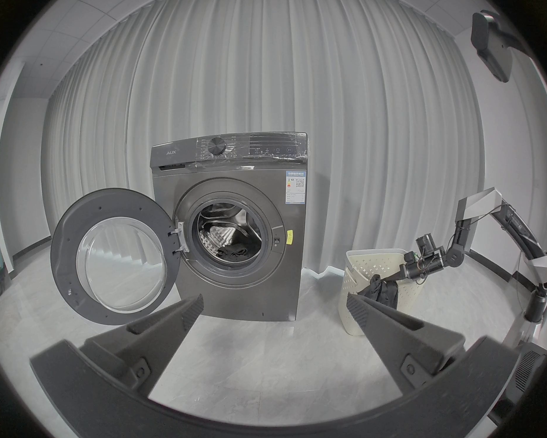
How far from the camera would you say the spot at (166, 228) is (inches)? 19.1 inches
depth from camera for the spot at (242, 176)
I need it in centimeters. 49.5 centimeters
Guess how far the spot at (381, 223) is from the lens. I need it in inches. 36.6 inches
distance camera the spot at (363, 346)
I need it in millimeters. 509 millimeters
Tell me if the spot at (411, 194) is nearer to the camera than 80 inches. Yes
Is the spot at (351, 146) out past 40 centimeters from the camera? Yes
